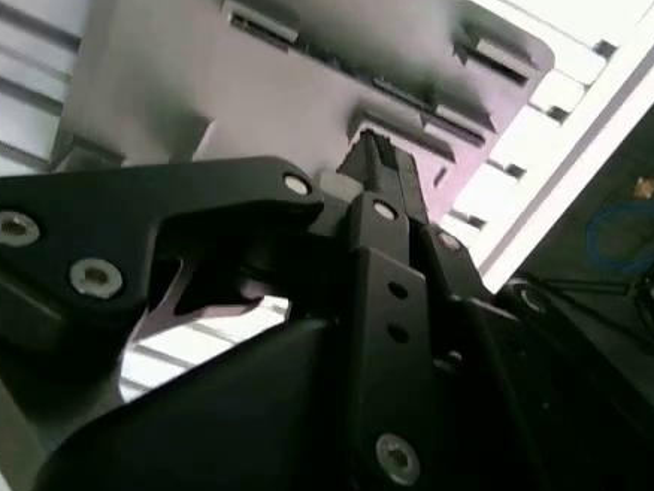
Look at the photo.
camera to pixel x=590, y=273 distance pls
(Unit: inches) Looks like 55.6 inches.
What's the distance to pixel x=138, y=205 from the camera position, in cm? Somewhere near 8.9 centimetres.
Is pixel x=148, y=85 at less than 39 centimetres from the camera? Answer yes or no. Yes.
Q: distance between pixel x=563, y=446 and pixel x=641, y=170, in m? They're about 1.351 metres apart.
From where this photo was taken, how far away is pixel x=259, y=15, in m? Somewhere near 0.256 metres.
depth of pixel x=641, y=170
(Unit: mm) The camera is 1249 millimetres from pixel x=641, y=170.
